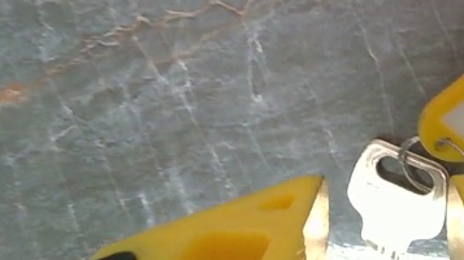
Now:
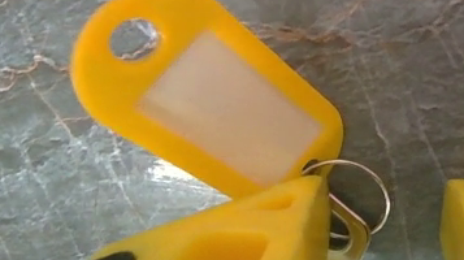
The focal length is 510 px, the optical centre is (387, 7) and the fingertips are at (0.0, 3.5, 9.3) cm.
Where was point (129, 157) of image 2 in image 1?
[196, 88]
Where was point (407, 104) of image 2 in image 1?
[389, 29]
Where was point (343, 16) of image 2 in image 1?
out of view
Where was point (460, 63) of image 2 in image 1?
out of view
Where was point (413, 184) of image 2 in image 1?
[397, 91]
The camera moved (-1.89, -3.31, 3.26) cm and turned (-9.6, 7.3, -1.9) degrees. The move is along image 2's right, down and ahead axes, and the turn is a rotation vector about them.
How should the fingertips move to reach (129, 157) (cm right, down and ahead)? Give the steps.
In image 1: (196, 88)
Lens distortion: small
Without the rotation = (196, 88) rotated by (9.6, -7.3, 1.9) degrees = (119, -4)
Shift in y = -4 - 157 = -161 px
Pixels from centre = -4 - 7 = -11 px
Depth = (focal length · move down - pixels from centre · move ahead) / shift = (510 · (-3.31) - (-11) · 3.26) / (-161) = (-1688.1 - (-35.86)) / (-161) = -1652.24 / (-161) = 10.3 cm
Right of the camera = (x - centre x) · depth / focal length = (129 - 387) · 10.3 / 510 = -5.2 cm
Down from the camera = (y - centre y) · depth / focal length = (157 - 7) · 10.3 / 510 = 3.0 cm
Offset = (right, down, depth) - fingertips = (-5.2, 3.0, 10.3) - (0.0, 3.5, 9.3) = (-5.2, -0.5, 1.0) cm
Between the fingers? no
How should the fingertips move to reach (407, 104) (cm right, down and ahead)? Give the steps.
In image 1: (389, 29)
Lens distortion: small
Without the rotation = (389, 29) rotated by (9.6, -7.3, 1.9) degrees = (324, -58)
Shift in y = -58 - 104 = -162 px
Pixels from centre = -58 - 7 = -65 px
Depth = (focal length · move down - pixels from centre · move ahead) / shift = (510 · (-3.31) - (-65) · 3.26) / (-162) = (-1688.1 - (-211.9)) / (-162) = -1476.2 / (-162) = 9.1 cm
Right of the camera = (x - centre x) · depth / focal length = (407 - 387) · 9.1 / 510 = 0.4 cm
Down from the camera = (y - centre y) · depth / focal length = (104 - 7) · 9.1 / 510 = 1.7 cm
Offset = (right, down, depth) - fingertips = (0.4, 1.7, 9.1) - (0.0, 3.5, 9.3) = (0.4, -1.8, -0.2) cm
Between the fingers? maybe
